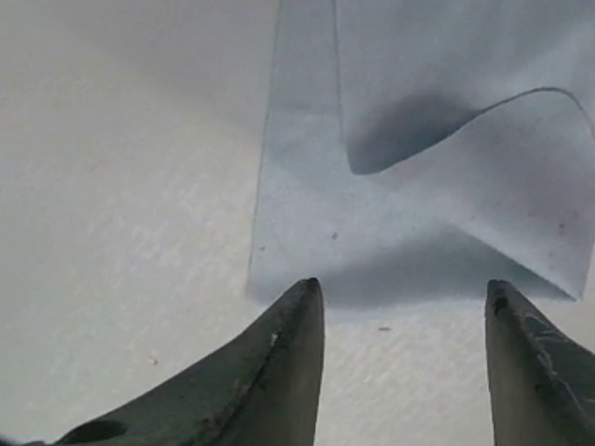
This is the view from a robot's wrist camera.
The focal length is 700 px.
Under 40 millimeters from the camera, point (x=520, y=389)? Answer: nope
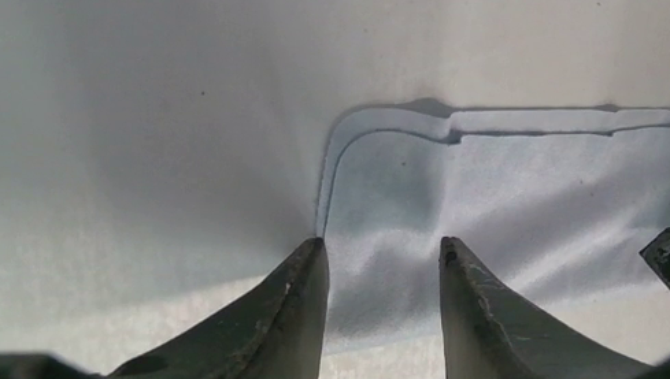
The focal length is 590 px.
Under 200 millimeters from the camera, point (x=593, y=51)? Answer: yep
